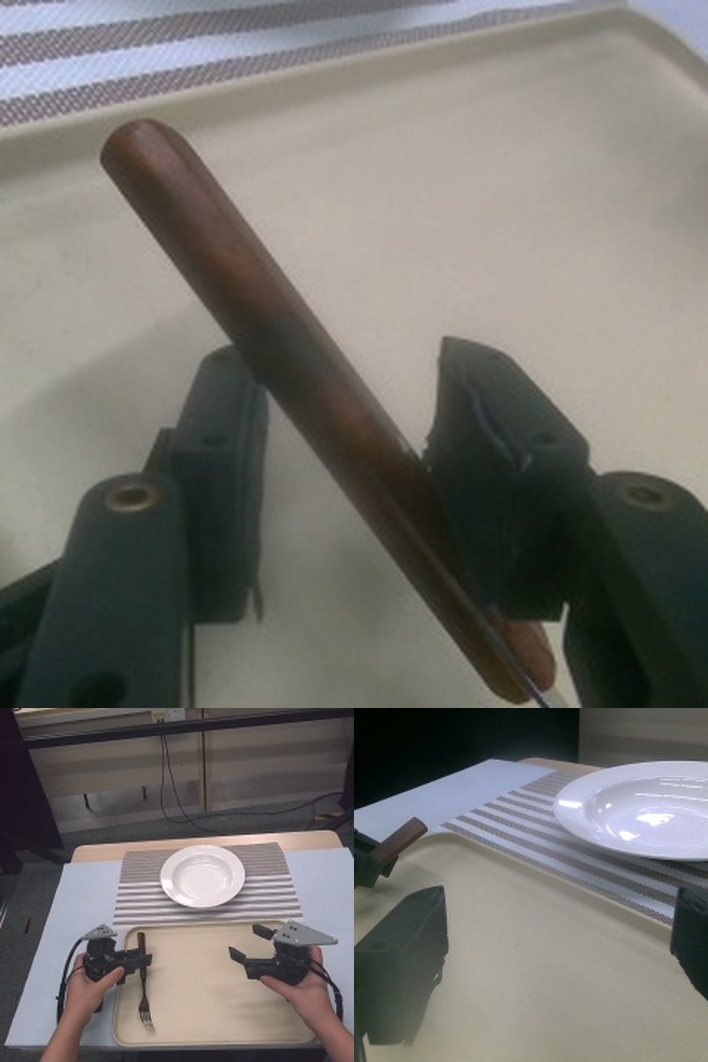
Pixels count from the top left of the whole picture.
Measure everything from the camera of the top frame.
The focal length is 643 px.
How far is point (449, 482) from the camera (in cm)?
8.8
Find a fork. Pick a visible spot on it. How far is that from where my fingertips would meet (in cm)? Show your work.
Where the fingertips would meet: pixel (344, 396), depth ≈ 11.4 cm
Fork: pixel (284, 340), depth ≈ 8.2 cm
Forward = object depth − fingertip depth = 8.2 − 11.4 = -3.2 cm
Right of the fingertips ≈ -1.0 cm
Down from the fingertips ≈ -0.9 cm
Total distance = √(forward² + right² + down²) = √((-3.2)² + (-1.0)² + (-0.9)²) = 3.5 cm
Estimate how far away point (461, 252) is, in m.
0.183
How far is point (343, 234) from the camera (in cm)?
16.9
